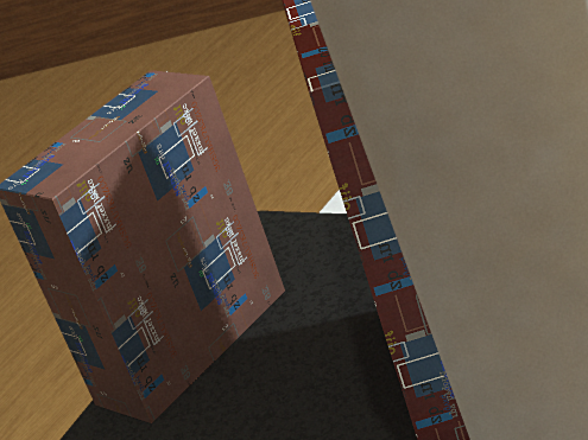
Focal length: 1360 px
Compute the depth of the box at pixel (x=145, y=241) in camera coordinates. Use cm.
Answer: 95.1 centimetres.
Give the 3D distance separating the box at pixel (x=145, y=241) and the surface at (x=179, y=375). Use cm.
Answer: 11.0 centimetres.
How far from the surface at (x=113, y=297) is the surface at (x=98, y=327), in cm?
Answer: 2.7 centimetres.
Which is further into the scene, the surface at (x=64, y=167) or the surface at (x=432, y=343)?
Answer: The surface at (x=64, y=167).
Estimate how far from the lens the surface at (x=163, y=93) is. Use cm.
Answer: 97.3 centimetres.
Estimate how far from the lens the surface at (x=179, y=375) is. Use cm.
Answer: 99.6 centimetres.
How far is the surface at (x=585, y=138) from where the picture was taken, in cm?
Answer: 32.7 centimetres.
